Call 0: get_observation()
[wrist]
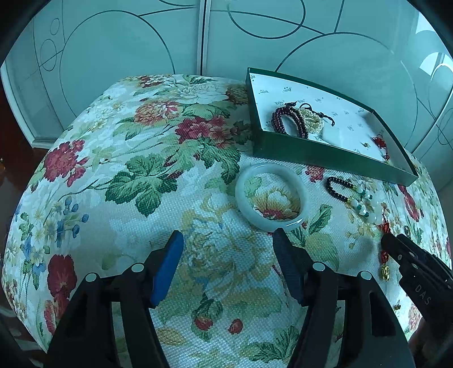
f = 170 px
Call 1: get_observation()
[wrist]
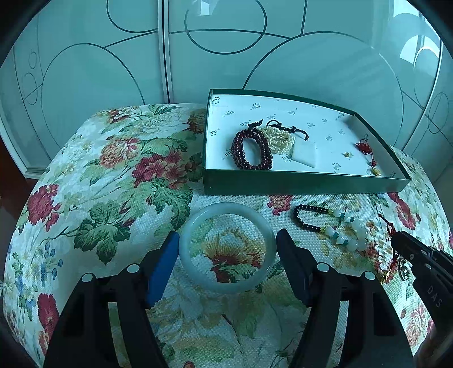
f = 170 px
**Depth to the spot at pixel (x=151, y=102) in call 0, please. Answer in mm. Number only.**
225

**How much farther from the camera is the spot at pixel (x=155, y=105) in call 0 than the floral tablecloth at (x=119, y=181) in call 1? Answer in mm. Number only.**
45

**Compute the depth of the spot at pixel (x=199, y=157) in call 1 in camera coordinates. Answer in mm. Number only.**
203

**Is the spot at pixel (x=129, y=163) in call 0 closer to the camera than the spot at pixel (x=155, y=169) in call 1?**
Yes

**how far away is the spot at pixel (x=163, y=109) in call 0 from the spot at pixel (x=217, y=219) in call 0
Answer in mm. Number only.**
179

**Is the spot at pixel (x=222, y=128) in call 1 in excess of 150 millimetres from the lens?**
Yes

